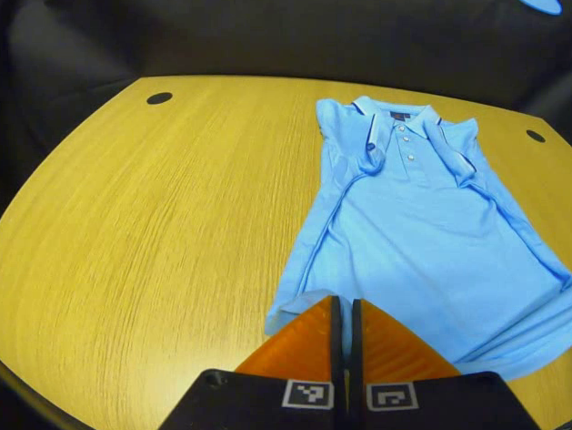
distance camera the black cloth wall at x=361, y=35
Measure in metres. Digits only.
0.460
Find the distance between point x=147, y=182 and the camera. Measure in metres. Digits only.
0.345
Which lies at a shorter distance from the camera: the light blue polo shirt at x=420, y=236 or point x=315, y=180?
light blue polo shirt at x=420, y=236
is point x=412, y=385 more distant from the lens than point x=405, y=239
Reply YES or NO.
NO
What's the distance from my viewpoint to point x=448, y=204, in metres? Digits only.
0.309
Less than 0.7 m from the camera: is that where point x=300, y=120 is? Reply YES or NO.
YES
